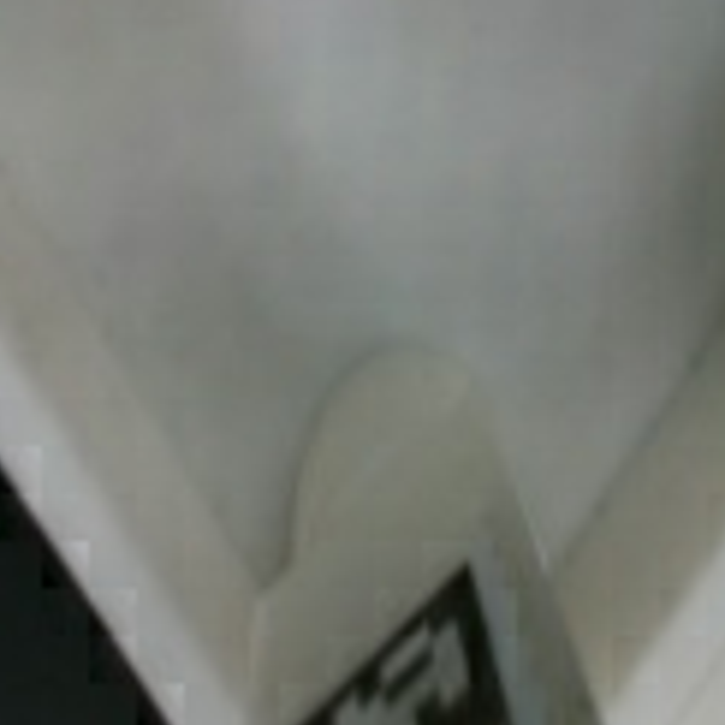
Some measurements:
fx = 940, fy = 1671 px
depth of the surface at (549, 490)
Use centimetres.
The surface at (549, 490) sits about 14.2 cm away.
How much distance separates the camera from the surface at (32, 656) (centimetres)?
Depth: 14.4 cm.
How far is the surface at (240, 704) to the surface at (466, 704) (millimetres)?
Roughly 46 mm in a straight line.
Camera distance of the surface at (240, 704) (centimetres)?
That's 11.7 cm.
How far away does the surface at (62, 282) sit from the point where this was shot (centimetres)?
It's 13.3 cm away.
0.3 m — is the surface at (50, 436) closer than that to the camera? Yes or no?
yes
